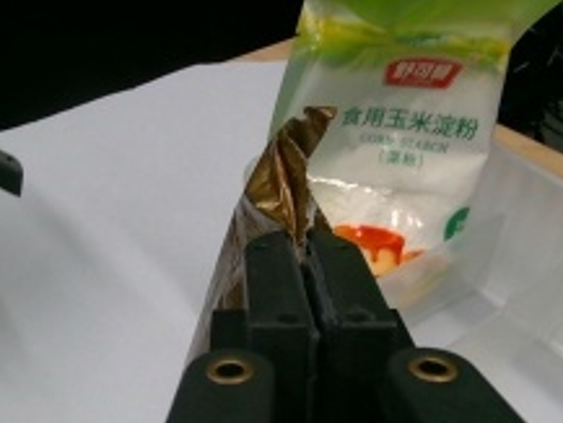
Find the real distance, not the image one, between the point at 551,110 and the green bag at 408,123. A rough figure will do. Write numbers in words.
Sixty-eight inches
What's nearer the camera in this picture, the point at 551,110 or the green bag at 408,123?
The green bag at 408,123
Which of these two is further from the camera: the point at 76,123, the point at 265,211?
The point at 76,123
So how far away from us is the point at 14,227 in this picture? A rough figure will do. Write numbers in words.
Sixteen inches
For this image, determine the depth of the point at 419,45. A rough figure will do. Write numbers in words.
Eleven inches
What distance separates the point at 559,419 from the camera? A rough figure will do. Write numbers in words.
Eleven inches
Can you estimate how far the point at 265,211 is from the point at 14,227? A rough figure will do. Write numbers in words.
Thirteen inches
